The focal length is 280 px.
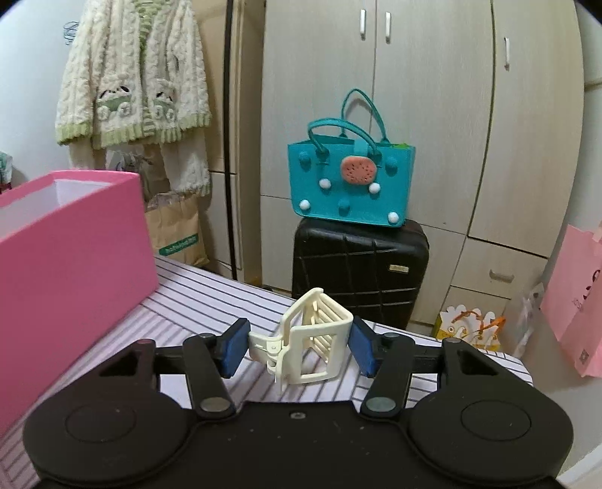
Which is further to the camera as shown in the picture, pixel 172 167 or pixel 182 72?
pixel 172 167

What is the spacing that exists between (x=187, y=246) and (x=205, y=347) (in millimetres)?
1077

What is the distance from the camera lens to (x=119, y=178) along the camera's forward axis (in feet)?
0.659

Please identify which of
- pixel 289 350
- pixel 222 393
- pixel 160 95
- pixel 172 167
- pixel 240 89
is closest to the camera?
pixel 222 393

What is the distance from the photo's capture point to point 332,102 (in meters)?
0.732

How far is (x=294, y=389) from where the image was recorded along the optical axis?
0.165 meters

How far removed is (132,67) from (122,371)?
3.230ft

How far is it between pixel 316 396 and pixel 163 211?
99.7 cm

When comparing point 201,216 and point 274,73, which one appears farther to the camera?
point 201,216

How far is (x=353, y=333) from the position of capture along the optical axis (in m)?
0.126

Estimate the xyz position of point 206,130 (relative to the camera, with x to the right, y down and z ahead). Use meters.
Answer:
(-0.381, -0.541, 1.039)

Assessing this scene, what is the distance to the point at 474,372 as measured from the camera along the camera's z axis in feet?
0.235

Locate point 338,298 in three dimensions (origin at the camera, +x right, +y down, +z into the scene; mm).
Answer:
(112, 103, 757)

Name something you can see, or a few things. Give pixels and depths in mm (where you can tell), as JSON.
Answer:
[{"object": "pink box", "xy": [75, 256], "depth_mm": 147}, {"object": "striped bed sheet", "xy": [211, 301], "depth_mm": 239}, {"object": "pink paper bag", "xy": [575, 301]}, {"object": "teal bag", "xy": [349, 180], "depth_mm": 633}, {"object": "black suitcase", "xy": [358, 271], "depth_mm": 702}]

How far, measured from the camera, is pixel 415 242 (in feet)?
2.153

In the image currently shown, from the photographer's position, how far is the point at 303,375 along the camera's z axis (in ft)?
0.510

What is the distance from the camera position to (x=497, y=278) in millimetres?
781

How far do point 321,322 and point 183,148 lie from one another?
109.3 cm
